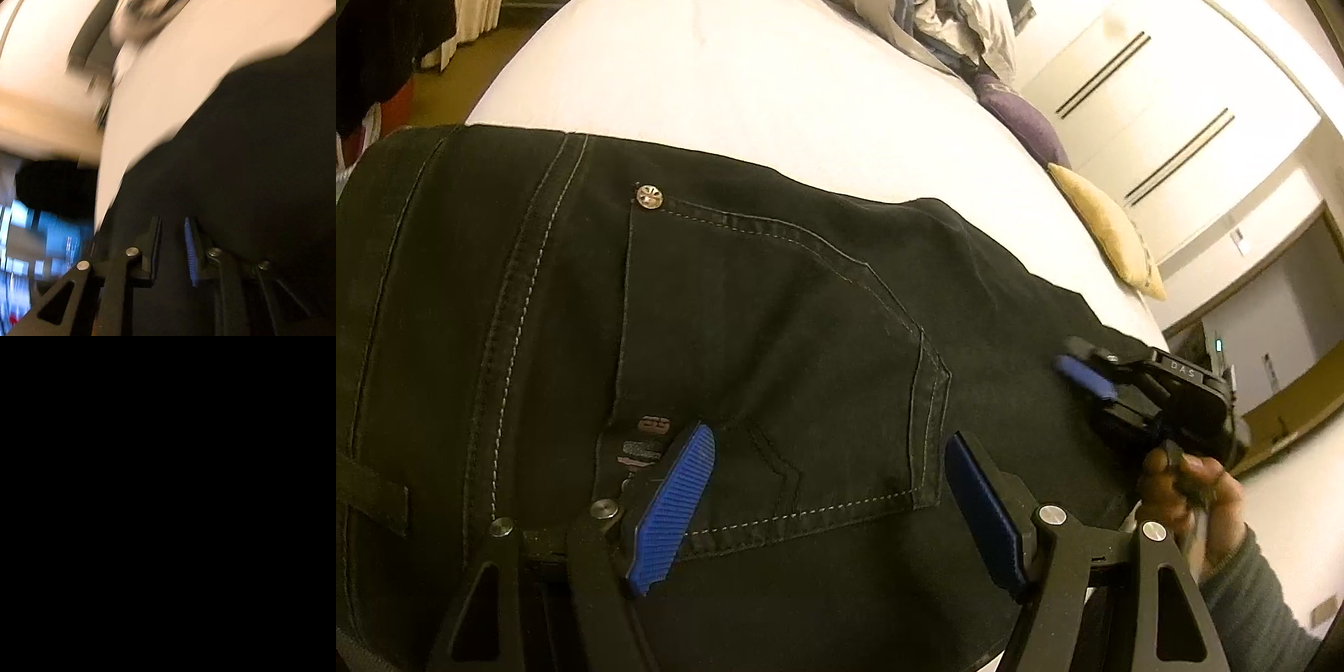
[request] Quick one: the spot at pixel (51, 175) nearer the lens than the spot at pixel (262, 271)?
[reply] No.
[request] need distance the black jeans at pixel (279, 166) to the spot at pixel (74, 142)
(Unit: metres) Just the number.
[reply] 2.09
[request] checking depth order, the spot at pixel (62, 98) or the black jeans at pixel (279, 166) nearer the camera?
[reply] black jeans at pixel (279, 166)
[request] What distance is the spot at pixel (141, 263) from the camera at? (Unit: metres) Just the number.
[reply] 0.08
[request] In this picture, how far from the camera is the spot at pixel (79, 138)? (Unit: metres) Just the number.
[reply] 1.84
[request] How far off is the spot at pixel (74, 142) from whoever took this picture? (Unit: metres) Just the number.
[reply] 1.76
